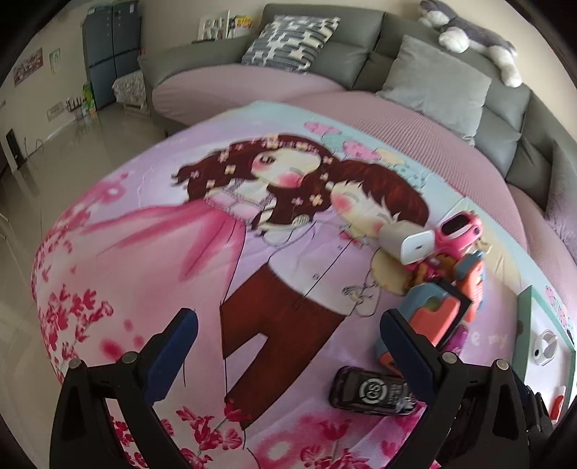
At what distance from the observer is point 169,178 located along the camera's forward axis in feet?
0.776

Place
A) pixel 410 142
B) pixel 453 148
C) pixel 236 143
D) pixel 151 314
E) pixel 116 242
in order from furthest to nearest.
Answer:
pixel 453 148 → pixel 410 142 → pixel 236 143 → pixel 116 242 → pixel 151 314

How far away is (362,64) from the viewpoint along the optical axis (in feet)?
2.300

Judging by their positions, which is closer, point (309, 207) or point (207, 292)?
point (207, 292)

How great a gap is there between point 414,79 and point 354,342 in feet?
2.810

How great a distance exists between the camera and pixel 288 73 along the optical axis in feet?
2.302

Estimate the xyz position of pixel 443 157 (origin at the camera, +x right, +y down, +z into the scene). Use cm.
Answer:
(36.0, -21.0, 38.8)

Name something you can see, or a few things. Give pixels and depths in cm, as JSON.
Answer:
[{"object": "pink toy", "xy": [458, 227], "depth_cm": 20.4}, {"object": "charger", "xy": [408, 245], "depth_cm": 17.6}, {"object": "black logo case", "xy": [371, 393], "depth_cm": 11.2}]

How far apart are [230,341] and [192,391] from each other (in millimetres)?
48

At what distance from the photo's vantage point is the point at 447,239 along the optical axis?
0.205 meters

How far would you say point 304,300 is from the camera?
6.82 inches

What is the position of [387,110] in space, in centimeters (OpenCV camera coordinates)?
(29.9, -41.3, 51.9)

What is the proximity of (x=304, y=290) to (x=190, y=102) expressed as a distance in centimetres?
84.5

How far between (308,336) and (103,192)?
0.300m

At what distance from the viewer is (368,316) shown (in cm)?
17.1

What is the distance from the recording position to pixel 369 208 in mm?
240

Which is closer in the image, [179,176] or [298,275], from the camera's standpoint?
[298,275]

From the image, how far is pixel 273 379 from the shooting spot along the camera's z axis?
136mm
